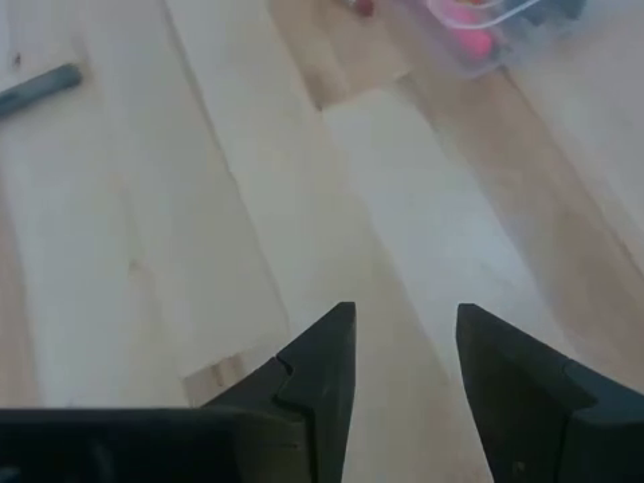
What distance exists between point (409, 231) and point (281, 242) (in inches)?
1.98

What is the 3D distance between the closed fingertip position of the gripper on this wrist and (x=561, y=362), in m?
0.042

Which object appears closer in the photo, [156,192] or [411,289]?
[411,289]

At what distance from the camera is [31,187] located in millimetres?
204

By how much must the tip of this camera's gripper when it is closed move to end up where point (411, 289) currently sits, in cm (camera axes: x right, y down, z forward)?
(1.1, -0.2, 5.1)

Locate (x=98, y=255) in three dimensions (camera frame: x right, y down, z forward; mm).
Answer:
(-90, 6, 187)

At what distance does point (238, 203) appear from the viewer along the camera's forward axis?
18.2 centimetres

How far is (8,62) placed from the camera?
0.751 feet

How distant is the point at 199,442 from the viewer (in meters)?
0.037

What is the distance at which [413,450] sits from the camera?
14.2 cm

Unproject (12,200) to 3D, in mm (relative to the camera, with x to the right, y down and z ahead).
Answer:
(-133, -18, 203)

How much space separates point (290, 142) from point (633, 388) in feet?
0.512

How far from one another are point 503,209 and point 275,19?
0.137 meters

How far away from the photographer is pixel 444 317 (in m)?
0.153

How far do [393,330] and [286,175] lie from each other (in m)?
0.076

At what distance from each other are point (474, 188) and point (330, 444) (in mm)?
122

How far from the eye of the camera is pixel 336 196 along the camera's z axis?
175 mm

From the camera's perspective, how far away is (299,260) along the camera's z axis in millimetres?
170

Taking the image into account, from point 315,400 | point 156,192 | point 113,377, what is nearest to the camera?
point 315,400

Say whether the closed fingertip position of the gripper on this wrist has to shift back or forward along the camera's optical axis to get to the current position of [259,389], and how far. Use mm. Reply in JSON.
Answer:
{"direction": "back", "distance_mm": 43}

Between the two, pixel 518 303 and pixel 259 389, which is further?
pixel 518 303

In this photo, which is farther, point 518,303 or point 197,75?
point 197,75

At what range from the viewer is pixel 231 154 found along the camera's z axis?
0.189 m

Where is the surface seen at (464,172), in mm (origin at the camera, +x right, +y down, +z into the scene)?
(56, -27, 167)

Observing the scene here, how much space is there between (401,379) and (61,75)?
0.205m

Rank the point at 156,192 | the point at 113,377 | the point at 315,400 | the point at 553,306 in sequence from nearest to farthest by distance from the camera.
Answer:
the point at 315,400, the point at 553,306, the point at 113,377, the point at 156,192

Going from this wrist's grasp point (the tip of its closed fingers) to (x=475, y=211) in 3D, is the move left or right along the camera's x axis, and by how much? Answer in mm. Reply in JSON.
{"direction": "right", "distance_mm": 37}
